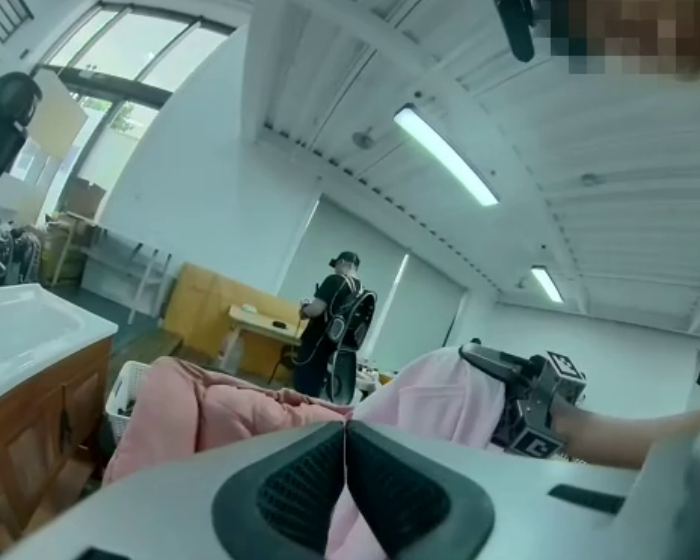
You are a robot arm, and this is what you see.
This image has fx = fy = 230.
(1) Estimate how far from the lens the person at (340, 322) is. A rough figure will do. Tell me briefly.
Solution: Maybe 1.6 m.
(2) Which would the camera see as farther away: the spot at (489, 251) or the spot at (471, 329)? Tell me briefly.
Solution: the spot at (471, 329)
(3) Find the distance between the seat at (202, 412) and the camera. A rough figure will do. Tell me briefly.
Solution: Depth: 0.4 m.
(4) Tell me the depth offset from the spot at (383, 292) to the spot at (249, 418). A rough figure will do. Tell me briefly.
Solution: Roughly -3.3 m.
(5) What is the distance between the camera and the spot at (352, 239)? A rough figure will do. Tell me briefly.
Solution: Around 3.5 m.
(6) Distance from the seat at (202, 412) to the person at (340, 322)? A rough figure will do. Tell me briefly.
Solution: They're about 1.2 m apart.
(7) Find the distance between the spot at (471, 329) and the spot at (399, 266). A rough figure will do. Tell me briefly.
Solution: Looks like 2.2 m.
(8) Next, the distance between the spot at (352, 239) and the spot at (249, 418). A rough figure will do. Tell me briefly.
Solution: They're about 3.2 m apart.
